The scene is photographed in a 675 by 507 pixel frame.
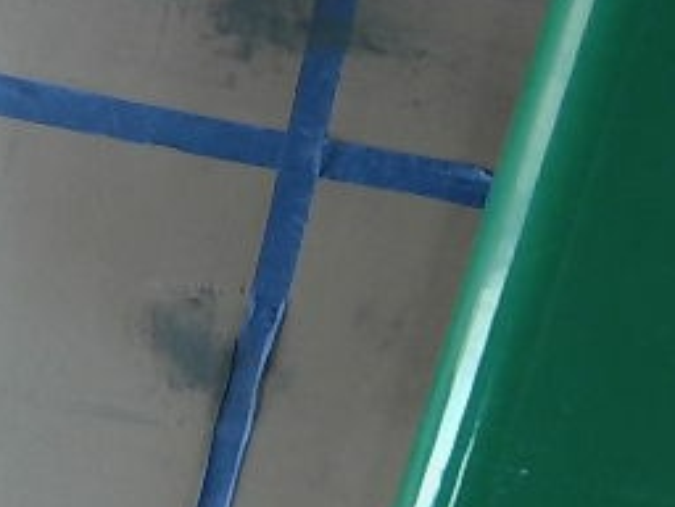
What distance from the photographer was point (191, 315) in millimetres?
322

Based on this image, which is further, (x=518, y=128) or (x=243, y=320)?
(x=243, y=320)

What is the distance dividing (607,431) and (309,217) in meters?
0.097

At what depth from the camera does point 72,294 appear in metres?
0.314

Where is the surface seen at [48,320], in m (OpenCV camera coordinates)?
(-0.075, 0.018, 0.314)

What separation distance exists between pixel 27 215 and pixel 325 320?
8.4 cm

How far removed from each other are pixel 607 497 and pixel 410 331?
0.261 ft

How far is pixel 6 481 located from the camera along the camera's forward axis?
0.322m

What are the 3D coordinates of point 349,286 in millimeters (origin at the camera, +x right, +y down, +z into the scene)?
(3, 9, 329)

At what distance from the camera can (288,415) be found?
13.16 inches

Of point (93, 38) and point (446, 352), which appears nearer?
point (446, 352)

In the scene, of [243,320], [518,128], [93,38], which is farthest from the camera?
[243,320]

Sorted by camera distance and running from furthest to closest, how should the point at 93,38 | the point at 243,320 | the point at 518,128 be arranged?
the point at 243,320 > the point at 93,38 > the point at 518,128

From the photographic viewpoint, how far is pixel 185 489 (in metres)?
0.333

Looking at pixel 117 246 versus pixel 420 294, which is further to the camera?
pixel 420 294

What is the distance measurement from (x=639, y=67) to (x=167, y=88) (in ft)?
0.380

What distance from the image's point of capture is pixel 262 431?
33.4 centimetres

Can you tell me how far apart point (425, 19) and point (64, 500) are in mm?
160

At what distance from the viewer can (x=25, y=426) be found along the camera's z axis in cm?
31.9

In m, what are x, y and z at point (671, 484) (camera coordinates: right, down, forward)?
(0.075, 0.052, 0.280)

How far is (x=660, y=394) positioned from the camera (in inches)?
10.80

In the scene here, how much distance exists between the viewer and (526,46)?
324mm

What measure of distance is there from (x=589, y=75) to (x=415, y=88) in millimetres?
73
